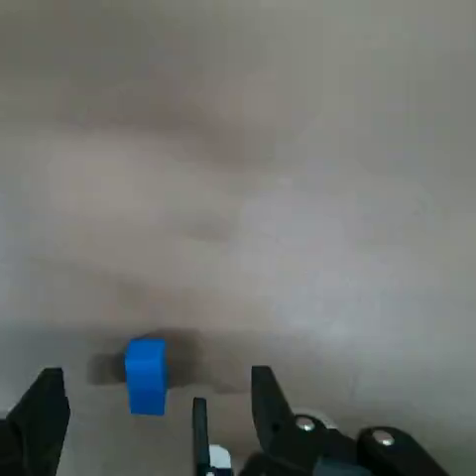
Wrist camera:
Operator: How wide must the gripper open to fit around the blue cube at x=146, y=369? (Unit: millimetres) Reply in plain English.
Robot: From the image, the width of the blue cube at x=146, y=369 is estimated at 21 mm.
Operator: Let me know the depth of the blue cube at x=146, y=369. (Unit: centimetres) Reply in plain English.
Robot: In camera coordinates, the blue cube at x=146, y=369 has a depth of 19.7 cm.
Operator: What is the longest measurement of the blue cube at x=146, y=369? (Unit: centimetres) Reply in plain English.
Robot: The object referred to as the blue cube at x=146, y=369 is roughly 3.9 cm long.
